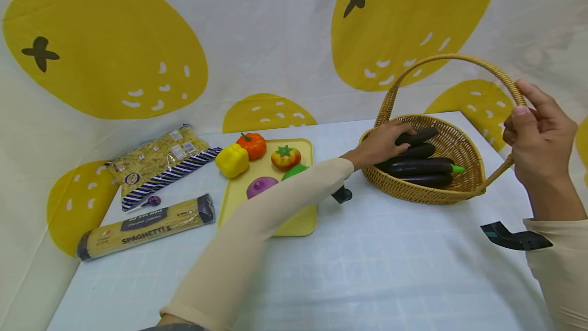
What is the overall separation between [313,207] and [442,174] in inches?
11.57

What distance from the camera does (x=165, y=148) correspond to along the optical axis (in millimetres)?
579

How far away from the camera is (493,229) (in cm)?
31.8

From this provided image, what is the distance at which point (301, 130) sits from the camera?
26.57 inches

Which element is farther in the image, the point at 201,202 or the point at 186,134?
the point at 186,134

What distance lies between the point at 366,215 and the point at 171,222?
423mm

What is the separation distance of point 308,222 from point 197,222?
24.4cm

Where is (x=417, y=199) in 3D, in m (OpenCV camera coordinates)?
(0.271, 0.086, 0.469)

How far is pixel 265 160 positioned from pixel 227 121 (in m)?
0.197

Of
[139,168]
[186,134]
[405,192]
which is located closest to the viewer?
[405,192]

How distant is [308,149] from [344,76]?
0.737 ft

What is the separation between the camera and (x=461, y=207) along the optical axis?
464 mm

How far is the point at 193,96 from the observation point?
1.911 ft

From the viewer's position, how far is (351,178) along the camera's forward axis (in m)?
0.538

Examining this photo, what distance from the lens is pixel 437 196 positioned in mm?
425

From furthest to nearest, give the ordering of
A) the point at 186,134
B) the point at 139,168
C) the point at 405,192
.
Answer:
the point at 186,134, the point at 139,168, the point at 405,192

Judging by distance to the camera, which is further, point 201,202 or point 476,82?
point 476,82

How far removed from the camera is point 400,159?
50.4 centimetres

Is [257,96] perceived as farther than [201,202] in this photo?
Yes

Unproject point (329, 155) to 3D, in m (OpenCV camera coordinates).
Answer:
(0.095, -0.028, 0.587)

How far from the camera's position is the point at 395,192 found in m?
0.476

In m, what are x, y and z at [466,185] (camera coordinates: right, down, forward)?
(0.377, 0.050, 0.468)

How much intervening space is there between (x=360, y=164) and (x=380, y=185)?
6.07 inches
